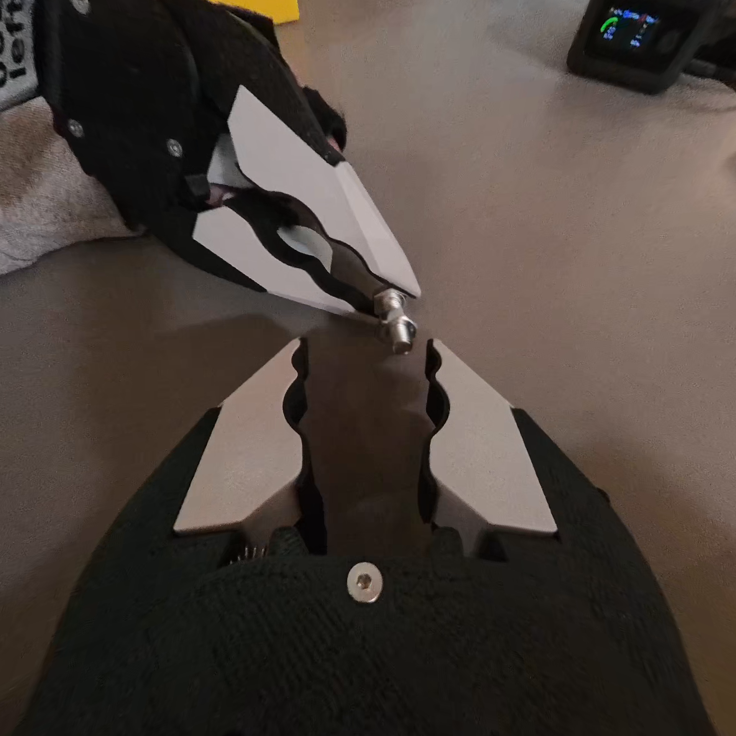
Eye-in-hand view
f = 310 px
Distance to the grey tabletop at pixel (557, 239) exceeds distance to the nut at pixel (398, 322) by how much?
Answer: 2.0 inches.
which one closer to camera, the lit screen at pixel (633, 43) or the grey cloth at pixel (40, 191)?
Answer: The grey cloth.
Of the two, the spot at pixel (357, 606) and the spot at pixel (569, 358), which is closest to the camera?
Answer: The spot at pixel (357, 606).
